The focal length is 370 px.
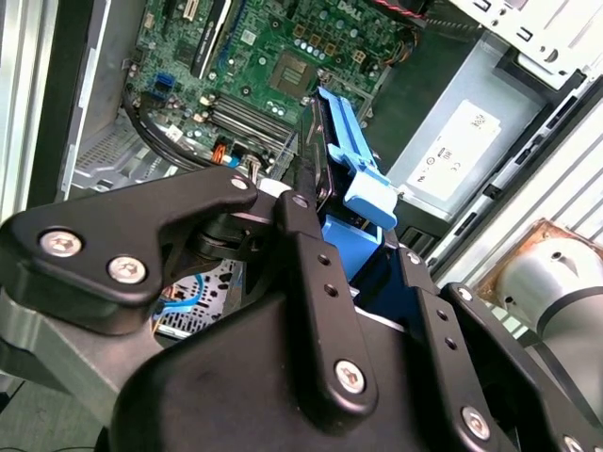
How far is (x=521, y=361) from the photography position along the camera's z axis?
0.317 ft

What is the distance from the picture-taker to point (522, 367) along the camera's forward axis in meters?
0.09

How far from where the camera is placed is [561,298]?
0.48 metres

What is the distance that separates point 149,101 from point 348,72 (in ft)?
0.70

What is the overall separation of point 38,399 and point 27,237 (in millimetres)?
2659

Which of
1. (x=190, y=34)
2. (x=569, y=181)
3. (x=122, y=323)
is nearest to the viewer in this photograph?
(x=122, y=323)

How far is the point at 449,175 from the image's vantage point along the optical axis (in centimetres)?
31.6

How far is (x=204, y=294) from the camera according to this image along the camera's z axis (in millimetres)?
465

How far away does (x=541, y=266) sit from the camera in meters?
0.52

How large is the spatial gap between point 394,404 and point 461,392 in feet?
0.04

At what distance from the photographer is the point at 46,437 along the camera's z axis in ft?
7.34

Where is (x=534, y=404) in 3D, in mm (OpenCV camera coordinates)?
(55, 43, 87)

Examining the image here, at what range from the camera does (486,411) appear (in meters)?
0.07

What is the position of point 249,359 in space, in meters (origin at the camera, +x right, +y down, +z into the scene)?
(-0.009, 0.024, 0.066)

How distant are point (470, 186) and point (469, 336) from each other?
24.5 cm

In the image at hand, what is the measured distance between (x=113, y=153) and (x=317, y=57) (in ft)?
0.76

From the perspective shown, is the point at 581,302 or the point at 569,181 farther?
the point at 569,181

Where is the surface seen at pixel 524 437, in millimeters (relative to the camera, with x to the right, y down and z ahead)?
(51, 49, 85)

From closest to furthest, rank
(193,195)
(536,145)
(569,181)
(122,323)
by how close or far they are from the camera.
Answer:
(122,323), (193,195), (536,145), (569,181)

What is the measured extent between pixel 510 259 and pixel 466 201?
290 millimetres

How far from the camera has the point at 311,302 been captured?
0.248ft

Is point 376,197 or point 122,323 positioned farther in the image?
point 376,197

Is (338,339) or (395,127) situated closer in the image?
(338,339)
